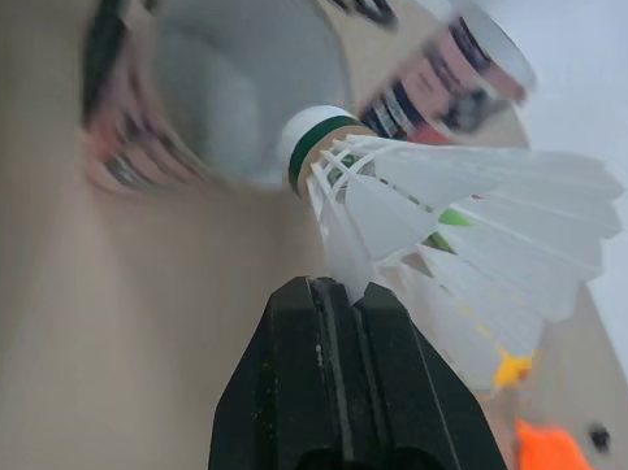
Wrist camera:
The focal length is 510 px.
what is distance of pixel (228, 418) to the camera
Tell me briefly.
The camera is separated from pixel (228, 418) by 6.3 centimetres.

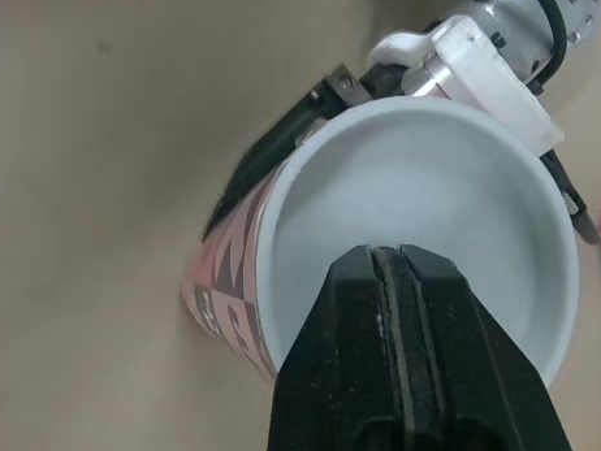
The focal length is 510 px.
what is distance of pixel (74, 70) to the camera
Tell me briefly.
The camera is separated from pixel (74, 70) by 20.7 centimetres.

